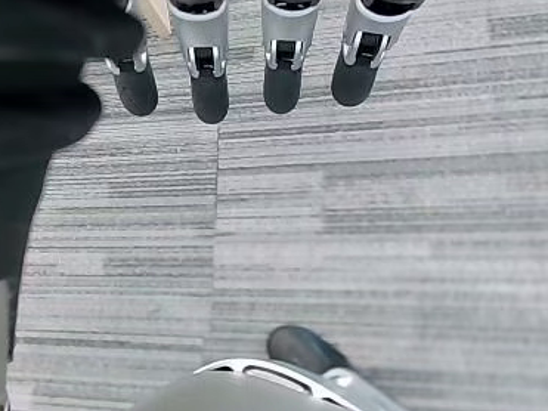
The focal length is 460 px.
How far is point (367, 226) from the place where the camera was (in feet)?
2.02

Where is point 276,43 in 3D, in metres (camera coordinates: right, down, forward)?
(0.000, -0.051, 0.151)

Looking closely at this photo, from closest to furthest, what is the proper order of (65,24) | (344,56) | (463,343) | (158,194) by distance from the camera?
(65,24) → (344,56) → (463,343) → (158,194)

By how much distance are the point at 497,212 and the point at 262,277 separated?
28.7cm

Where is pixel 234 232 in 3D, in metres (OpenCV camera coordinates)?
(-0.055, 0.038, 0.638)

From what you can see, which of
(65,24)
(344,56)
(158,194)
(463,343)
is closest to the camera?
(65,24)

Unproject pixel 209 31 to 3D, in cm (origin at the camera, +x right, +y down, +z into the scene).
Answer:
(-2.0, -5.4, 14.5)

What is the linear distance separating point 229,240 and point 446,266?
0.27 metres

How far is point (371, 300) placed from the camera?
59.8 cm

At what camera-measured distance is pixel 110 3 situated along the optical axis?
0.06 metres

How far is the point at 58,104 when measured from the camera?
0.198 feet

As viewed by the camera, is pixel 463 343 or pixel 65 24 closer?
pixel 65 24

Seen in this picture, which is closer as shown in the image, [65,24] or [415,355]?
[65,24]

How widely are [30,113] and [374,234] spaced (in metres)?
0.58

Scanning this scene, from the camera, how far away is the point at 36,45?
0.180ft

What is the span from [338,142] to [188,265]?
26.2 centimetres

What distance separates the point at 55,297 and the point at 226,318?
263 millimetres

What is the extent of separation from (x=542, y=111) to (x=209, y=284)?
1.503 ft

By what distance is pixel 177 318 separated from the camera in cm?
62.5

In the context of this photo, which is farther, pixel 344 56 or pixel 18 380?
pixel 18 380

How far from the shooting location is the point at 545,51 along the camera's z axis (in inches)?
25.04

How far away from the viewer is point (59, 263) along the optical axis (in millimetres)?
661

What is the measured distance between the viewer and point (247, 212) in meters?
0.64
